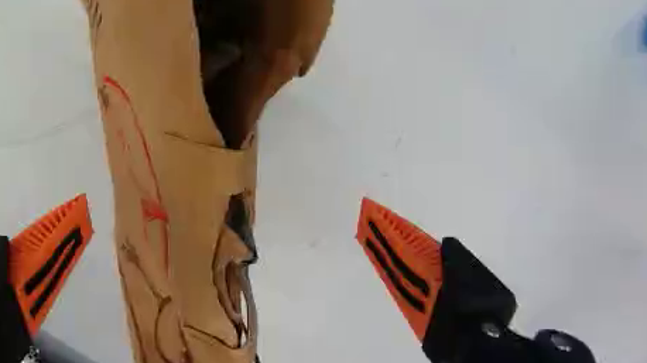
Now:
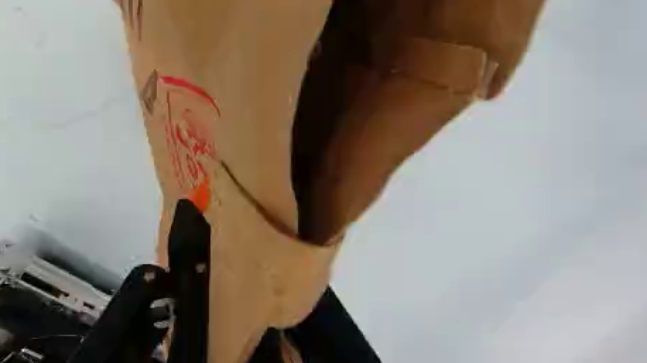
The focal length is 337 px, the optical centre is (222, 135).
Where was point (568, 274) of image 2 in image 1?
hidden
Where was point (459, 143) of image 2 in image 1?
[440, 219]
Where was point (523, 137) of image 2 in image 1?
[503, 221]
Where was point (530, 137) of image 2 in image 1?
[510, 221]
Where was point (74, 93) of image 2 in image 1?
[15, 110]
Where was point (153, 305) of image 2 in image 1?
on the gripper
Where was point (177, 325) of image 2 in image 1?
on the gripper
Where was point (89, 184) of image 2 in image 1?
[20, 217]
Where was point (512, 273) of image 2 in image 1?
hidden
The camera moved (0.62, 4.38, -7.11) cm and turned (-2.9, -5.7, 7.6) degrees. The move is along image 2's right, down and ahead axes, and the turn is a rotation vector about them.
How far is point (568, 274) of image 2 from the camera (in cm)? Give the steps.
In image 1: hidden, so can't triangulate
Depth by eye ≈ 67.4 cm
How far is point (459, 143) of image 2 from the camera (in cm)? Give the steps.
In image 1: (440, 219)
Lens distortion: small
With the camera's turn undone = (440, 219) rotated by (2.9, 5.7, -7.6) degrees = (497, 173)
Disparity in x = 497 − 459 = 38 px
Pixels from centre = 497 − 222 = 275 px
Depth = (focal length × move right − pixels from centre × move ahead) ÷ disparity = (337 × 0.62 − 275 × (-7.11)) ÷ 38 = (208.94 − (-1955.25)) ÷ 38 = 2164.19 ÷ 38 = 57.0 cm
